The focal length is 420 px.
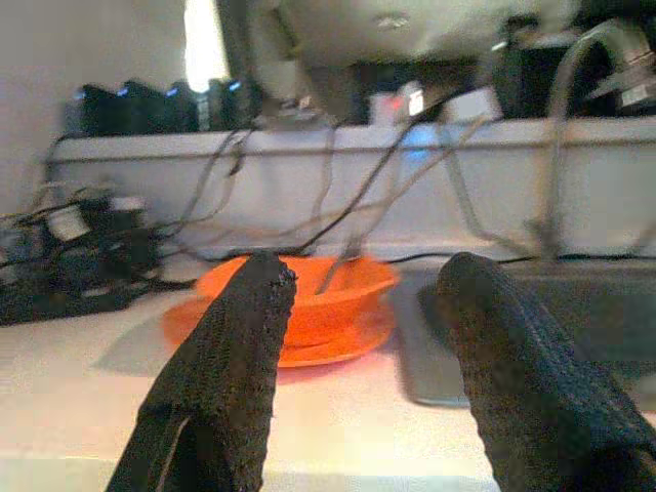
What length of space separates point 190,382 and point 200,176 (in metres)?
0.728

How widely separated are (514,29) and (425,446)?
844 mm

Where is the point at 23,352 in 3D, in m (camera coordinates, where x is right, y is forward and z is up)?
(-0.297, 0.393, -0.100)

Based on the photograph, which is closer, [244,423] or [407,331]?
[244,423]

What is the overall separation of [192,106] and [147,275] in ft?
1.126

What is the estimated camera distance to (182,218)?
75.3 cm

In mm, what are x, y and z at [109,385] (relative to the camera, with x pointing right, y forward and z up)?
(-176, 322, -108)

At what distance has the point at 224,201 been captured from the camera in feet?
2.424

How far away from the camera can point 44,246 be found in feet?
2.051

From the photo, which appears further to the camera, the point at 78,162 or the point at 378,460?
the point at 78,162

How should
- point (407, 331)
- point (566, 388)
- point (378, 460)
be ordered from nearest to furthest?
point (566, 388), point (378, 460), point (407, 331)

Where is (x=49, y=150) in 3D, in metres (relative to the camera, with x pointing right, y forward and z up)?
(-0.530, 0.765, 0.182)

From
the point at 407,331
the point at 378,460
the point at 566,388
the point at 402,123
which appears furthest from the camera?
the point at 402,123

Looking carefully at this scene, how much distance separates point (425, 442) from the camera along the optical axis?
0.248m

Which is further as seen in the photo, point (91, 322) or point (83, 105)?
point (83, 105)

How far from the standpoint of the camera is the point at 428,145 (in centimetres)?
67.3

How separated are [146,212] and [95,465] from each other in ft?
1.758

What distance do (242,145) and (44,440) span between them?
53.3 centimetres

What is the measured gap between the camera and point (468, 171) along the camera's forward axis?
68.4cm

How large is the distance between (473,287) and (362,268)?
0.354 metres

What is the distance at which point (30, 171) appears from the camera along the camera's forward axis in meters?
0.733

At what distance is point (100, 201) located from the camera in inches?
27.03

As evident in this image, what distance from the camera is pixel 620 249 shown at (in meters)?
0.692
